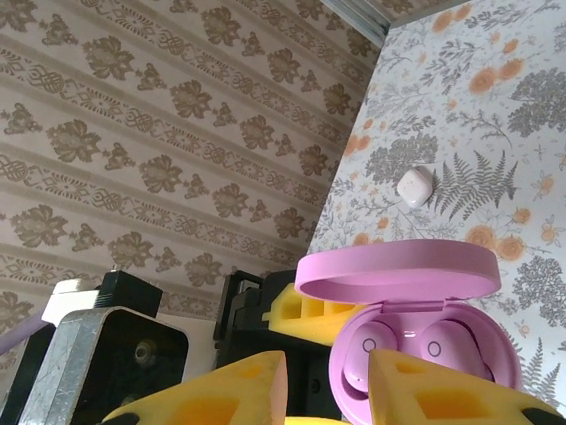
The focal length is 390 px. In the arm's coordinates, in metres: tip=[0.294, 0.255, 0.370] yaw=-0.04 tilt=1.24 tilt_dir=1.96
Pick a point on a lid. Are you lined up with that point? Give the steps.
Lid: at (400, 269)
Where the gripper would land if lowered straight down: right of the image
Offset right in the image ≈ 0.021 m, ignoring height (the point only appears left of the landing spot because of the viewpoint)
Offset up in the image ≈ 0.020 m
Image right, in the arm's axes = (cos(yaw), sin(yaw)) = (cos(-0.04), sin(-0.04)) = (0.999, -0.040)
Image up, in the arm's axes = (-sin(yaw), cos(yaw)) = (0.040, 0.999)
Move = offset right × image right + offset up × image up = 0.021 × (0.999, -0.040) + 0.020 × (0.040, 0.999) = (0.022, 0.019) m
Target = tip + move = (0.294, 0.255) + (0.022, 0.019) = (0.316, 0.274) m
Length of the move = √(0.022² + 0.019²) = 0.029 m
Lined up (within 0.02 m)? 0.029 ≥ 0.02, so no
